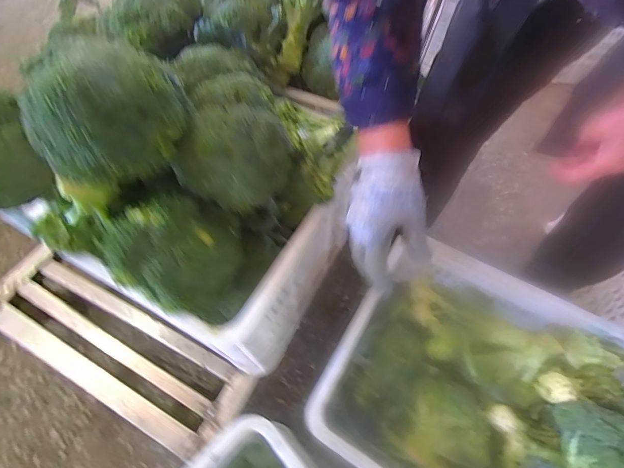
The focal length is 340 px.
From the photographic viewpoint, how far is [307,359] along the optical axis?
0.790 metres

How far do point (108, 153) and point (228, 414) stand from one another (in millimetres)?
463

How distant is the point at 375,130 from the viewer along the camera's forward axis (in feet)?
1.077

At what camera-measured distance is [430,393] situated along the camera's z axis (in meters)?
0.557

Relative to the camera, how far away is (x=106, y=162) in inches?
11.60

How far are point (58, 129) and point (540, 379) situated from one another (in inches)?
28.07

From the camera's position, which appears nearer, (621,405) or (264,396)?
(621,405)

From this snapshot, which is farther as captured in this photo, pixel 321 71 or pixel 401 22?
pixel 321 71

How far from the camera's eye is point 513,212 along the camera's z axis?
3.159 feet

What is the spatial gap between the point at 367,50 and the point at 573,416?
0.545m

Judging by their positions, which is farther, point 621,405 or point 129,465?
point 129,465

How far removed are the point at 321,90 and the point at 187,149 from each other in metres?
0.283

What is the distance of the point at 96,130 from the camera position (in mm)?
278

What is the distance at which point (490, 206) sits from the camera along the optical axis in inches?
39.56

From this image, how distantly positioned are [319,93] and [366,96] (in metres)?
0.250

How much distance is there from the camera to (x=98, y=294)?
2.353 ft

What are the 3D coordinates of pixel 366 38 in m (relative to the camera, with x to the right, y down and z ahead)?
(0.049, -0.176, 0.298)

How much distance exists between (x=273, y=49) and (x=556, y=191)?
2.747 ft

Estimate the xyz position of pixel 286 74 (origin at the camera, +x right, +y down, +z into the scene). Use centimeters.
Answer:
(-4.1, -26.6, 55.2)

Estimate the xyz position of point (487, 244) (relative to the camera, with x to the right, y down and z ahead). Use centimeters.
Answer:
(49.4, 2.8, 95.8)

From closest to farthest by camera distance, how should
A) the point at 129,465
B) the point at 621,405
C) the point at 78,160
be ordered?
the point at 78,160 → the point at 621,405 → the point at 129,465

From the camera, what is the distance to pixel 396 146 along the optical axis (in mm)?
329

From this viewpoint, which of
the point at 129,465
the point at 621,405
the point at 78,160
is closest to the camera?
the point at 78,160
